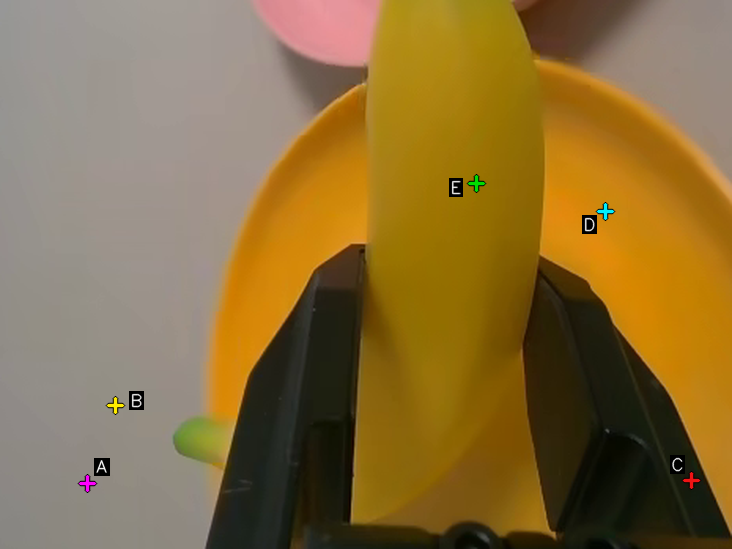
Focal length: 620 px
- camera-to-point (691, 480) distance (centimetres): 7.8
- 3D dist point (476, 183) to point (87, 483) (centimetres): 34.0
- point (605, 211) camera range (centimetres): 14.2
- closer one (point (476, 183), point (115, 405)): point (476, 183)
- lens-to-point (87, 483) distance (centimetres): 36.0
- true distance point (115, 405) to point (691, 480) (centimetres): 31.4
